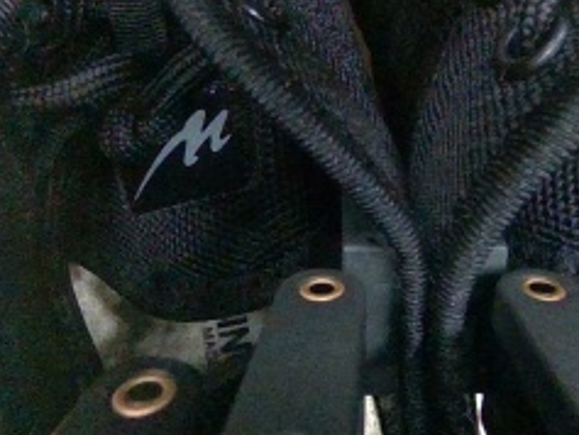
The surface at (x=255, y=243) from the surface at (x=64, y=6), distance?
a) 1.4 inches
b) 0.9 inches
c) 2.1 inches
c

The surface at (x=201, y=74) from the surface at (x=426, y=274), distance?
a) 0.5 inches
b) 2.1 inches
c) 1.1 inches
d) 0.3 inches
b

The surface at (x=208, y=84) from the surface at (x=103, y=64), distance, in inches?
0.7 inches.

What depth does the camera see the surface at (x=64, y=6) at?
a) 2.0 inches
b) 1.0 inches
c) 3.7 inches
c

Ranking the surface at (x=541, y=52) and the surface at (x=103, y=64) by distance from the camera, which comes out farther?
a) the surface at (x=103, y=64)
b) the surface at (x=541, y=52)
a

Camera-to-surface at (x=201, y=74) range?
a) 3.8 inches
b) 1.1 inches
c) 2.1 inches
a

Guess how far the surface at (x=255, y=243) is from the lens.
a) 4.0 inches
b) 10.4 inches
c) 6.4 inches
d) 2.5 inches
a

